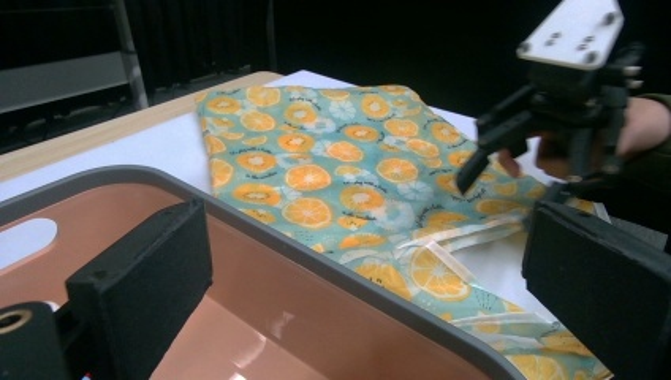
Tell me the distance from the camera to the spot at pixel (516,295). Report lengths in m.

0.279 m

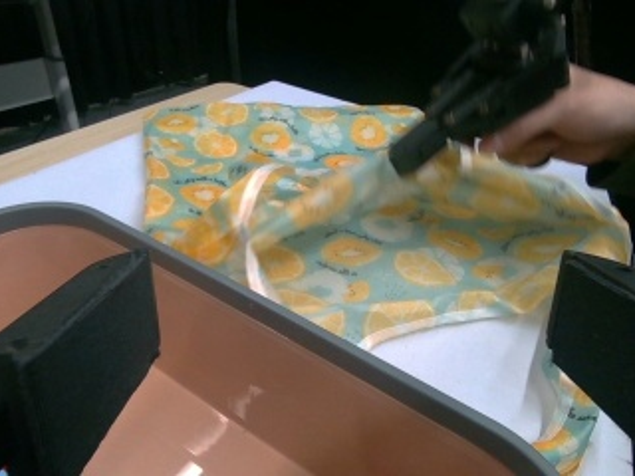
Tell me the distance from the camera to the spot at pixel (558,314). Report lengths in m.

0.087 m

